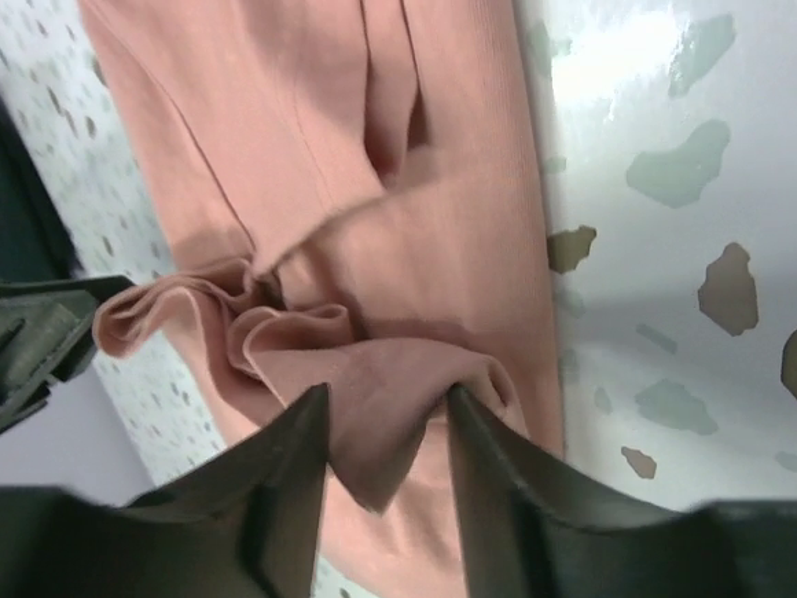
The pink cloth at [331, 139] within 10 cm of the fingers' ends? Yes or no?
Yes
